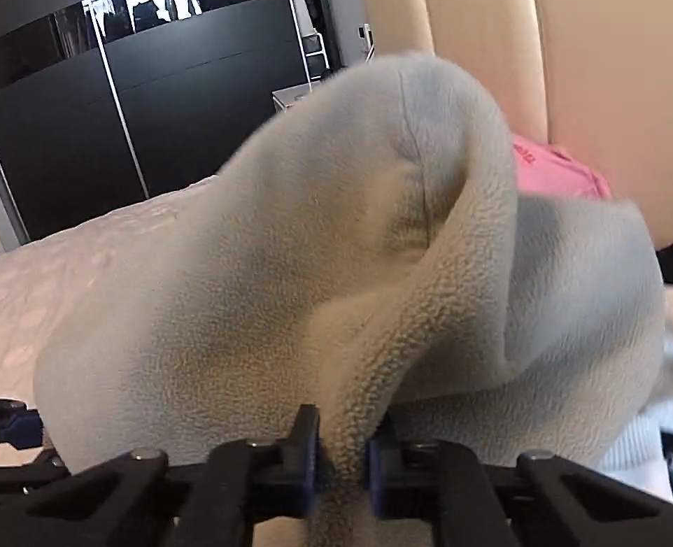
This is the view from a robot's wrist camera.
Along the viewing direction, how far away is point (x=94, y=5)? about 202.5cm
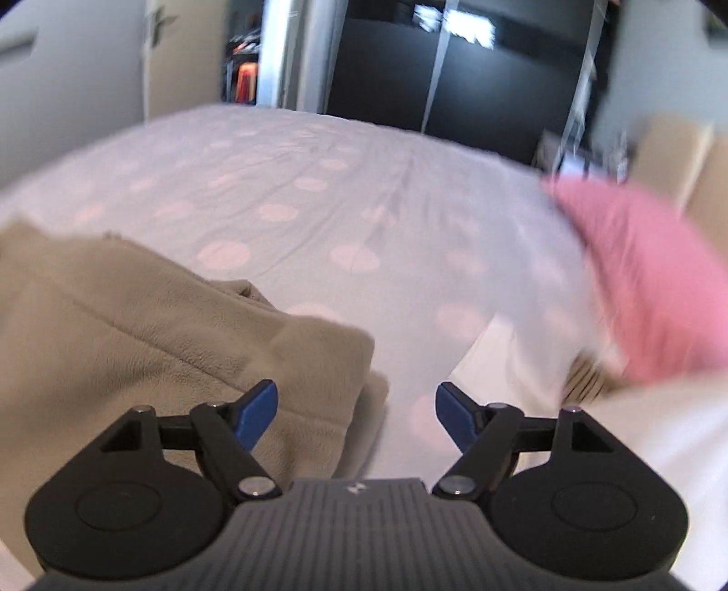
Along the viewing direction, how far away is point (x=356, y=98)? about 202.8cm
